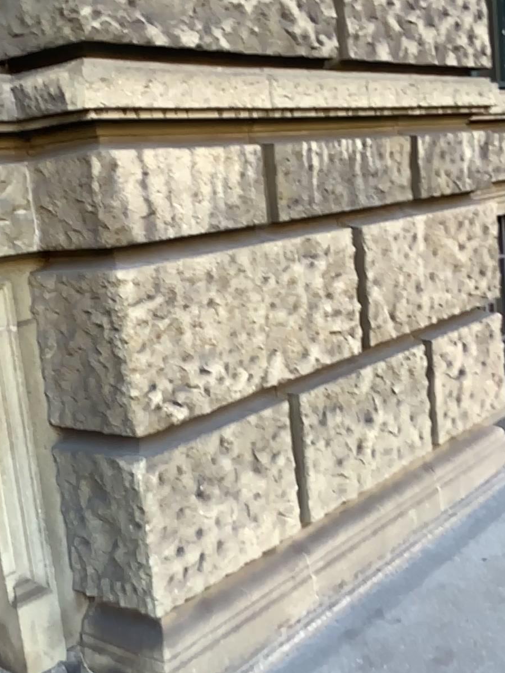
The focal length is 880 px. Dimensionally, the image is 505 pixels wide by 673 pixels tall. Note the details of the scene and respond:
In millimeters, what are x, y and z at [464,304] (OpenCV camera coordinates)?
(901, -135, 3711)

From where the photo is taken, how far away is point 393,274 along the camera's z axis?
3287 millimetres

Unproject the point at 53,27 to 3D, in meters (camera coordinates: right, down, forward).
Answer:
(-0.50, -0.78, 2.26)

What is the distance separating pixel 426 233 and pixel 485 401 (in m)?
0.86

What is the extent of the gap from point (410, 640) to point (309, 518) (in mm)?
499

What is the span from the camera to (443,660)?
2676 mm

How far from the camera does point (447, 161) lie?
3.66 meters

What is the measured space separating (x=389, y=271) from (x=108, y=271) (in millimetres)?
1216

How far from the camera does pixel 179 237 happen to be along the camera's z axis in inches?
101

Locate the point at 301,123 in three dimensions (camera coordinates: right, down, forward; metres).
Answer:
(0.16, -0.69, 2.87)

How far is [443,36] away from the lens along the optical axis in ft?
11.5

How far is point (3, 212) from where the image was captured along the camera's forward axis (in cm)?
237

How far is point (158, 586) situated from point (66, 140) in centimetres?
123

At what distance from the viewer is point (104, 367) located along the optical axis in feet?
8.12

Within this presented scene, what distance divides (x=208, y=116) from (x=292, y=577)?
1485mm

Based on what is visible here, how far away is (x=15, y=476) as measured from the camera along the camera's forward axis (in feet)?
8.24

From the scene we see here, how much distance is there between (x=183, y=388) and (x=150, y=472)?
254mm

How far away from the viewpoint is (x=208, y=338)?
101 inches
